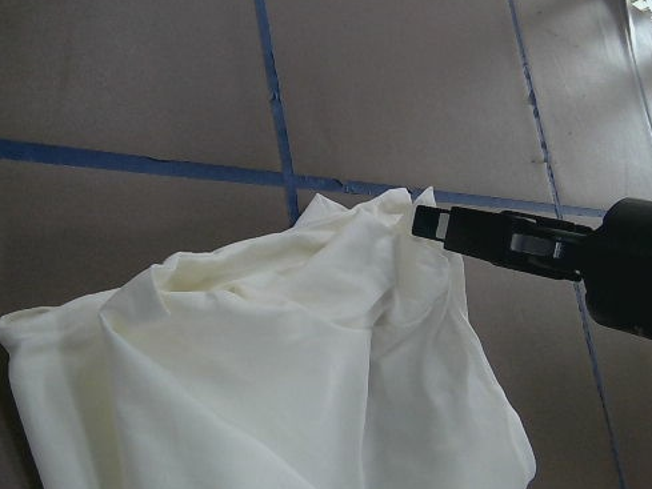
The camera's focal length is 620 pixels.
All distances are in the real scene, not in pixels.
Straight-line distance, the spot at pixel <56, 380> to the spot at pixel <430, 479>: 24 centimeters.
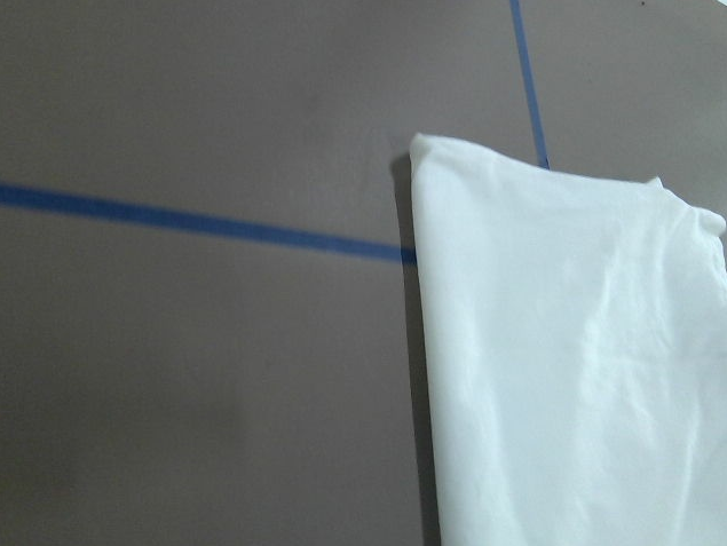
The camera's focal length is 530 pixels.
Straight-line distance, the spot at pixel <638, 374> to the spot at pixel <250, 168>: 28 centimeters.
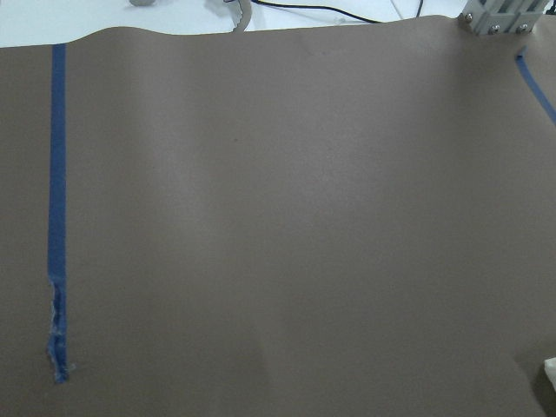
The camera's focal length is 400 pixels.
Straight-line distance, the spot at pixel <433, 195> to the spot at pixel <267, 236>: 13 centimeters.
